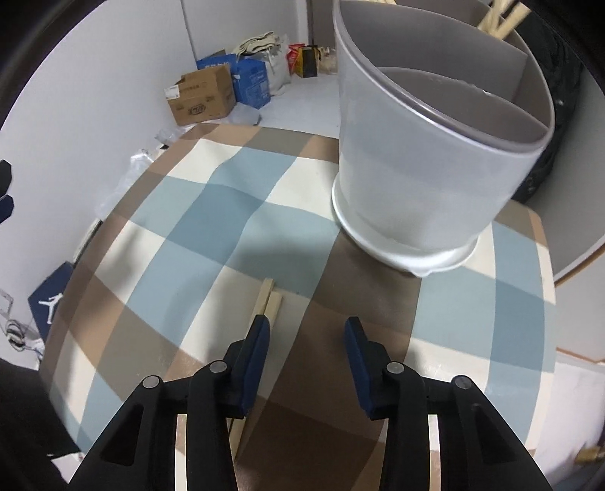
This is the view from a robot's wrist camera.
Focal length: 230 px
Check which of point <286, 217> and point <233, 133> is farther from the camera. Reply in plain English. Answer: Of point <286, 217> and point <233, 133>, the one with the larger depth is point <233, 133>.
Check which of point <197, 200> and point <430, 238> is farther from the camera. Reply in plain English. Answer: Of point <197, 200> and point <430, 238>, the one with the larger depth is point <197, 200>.
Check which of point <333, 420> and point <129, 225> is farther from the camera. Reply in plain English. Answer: Of point <333, 420> and point <129, 225>, the one with the larger depth is point <129, 225>.
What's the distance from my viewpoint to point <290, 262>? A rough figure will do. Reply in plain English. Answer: The depth of point <290, 262> is 14 centimeters.
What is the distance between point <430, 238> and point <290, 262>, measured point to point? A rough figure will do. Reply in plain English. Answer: Going straight from point <430, 238> to point <290, 262> covers 8 centimeters.
